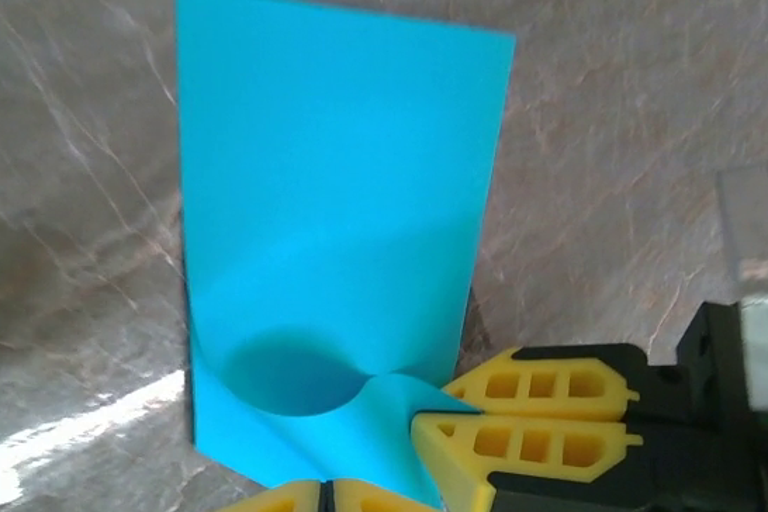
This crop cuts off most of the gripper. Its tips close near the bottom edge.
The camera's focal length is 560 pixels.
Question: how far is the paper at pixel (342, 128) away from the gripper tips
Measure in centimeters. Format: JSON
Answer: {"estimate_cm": 8.7}

